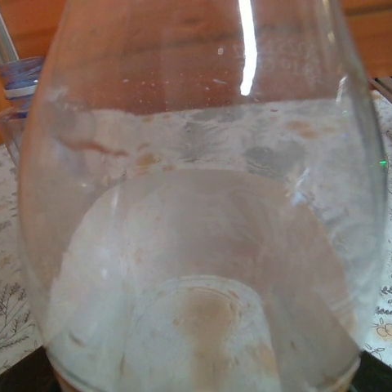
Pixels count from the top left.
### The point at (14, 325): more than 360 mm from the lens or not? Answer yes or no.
no

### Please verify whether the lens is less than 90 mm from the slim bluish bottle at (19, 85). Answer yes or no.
no

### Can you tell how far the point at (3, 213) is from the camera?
around 400 mm

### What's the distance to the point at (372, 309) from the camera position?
around 219 mm

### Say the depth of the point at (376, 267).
around 248 mm

